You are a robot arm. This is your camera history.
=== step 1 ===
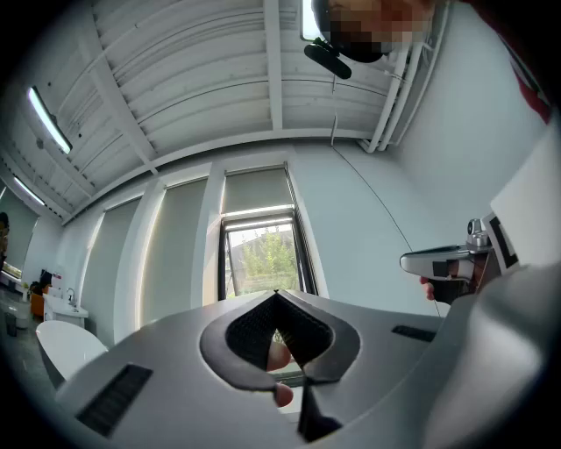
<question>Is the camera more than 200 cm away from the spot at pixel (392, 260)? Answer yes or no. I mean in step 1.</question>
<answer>No.</answer>
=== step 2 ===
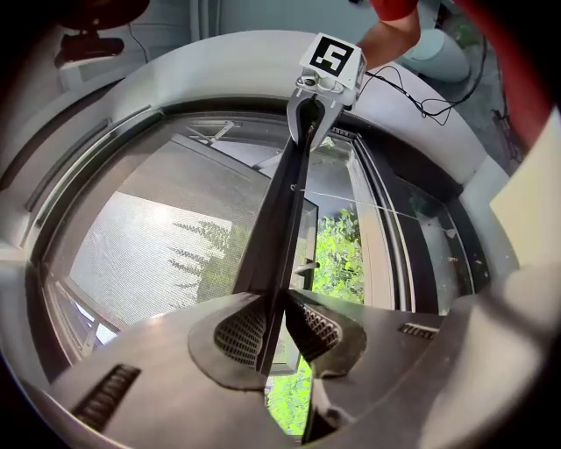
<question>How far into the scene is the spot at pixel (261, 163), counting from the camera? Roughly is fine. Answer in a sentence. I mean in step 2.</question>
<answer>The spot at pixel (261, 163) has a depth from the camera of 51 cm.</answer>
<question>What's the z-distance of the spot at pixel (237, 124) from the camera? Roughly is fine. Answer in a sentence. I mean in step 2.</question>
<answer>Relative to the camera, the spot at pixel (237, 124) sits at a depth of 39 cm.</answer>
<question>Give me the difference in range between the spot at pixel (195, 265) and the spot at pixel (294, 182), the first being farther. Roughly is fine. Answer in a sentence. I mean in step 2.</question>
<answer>The additional distance from the camera to the spot at pixel (195, 265), beyond the spot at pixel (294, 182), is 17 cm.</answer>
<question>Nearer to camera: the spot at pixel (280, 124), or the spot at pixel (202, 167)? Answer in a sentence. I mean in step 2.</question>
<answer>In the depth comparison of the spot at pixel (280, 124) and the spot at pixel (202, 167), the closer one is the spot at pixel (280, 124).</answer>
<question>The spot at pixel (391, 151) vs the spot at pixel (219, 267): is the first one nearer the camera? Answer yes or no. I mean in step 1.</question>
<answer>No.</answer>
